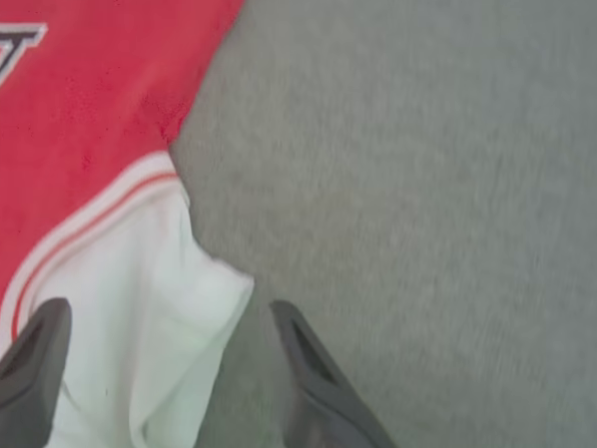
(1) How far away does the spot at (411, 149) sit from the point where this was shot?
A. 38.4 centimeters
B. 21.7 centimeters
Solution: B. 21.7 centimeters
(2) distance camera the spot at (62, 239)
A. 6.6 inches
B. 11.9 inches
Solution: A. 6.6 inches
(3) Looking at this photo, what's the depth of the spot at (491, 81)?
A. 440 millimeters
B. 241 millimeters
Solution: B. 241 millimeters
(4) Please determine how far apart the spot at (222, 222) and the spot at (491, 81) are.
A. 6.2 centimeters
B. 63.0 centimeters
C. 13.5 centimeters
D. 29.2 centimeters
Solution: C. 13.5 centimeters
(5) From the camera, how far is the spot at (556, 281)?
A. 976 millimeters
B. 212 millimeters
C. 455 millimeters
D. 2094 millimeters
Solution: B. 212 millimeters
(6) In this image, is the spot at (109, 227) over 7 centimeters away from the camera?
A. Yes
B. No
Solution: A. Yes
